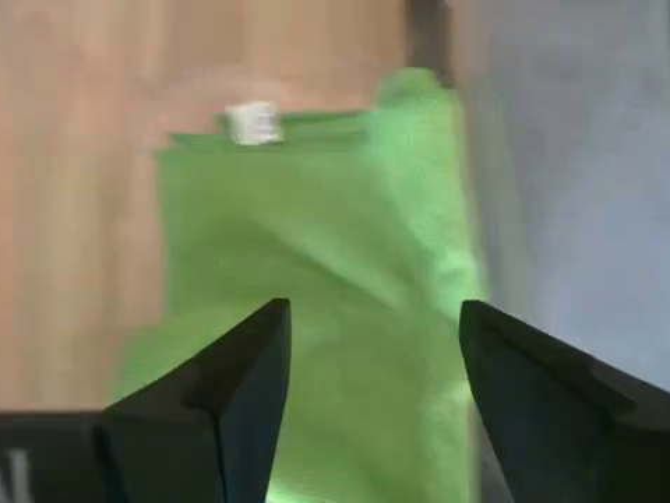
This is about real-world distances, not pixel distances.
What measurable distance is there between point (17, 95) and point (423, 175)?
21.9cm

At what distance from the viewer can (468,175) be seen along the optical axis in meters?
0.27

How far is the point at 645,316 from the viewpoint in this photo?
29.6 centimetres

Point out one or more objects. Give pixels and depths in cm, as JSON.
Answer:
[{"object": "lime green towel", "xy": [311, 252], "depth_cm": 25.3}]

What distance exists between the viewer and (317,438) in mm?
237

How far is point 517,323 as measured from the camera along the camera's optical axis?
93 mm

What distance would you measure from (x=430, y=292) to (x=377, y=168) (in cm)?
7.8

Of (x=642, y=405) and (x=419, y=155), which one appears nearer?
(x=642, y=405)

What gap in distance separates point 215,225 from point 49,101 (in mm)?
106

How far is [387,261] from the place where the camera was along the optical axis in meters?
0.26

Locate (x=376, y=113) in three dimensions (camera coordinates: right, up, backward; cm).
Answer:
(2.4, 8.1, -27.0)

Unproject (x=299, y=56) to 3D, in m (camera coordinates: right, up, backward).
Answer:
(-0.021, 0.113, -0.265)

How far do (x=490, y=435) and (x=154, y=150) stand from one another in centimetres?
21.6

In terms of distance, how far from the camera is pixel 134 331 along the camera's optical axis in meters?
0.23

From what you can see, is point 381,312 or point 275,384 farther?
point 381,312

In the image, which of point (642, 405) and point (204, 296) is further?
point (204, 296)

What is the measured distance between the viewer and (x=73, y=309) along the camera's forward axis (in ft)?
0.73

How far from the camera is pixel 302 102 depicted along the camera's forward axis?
0.26m
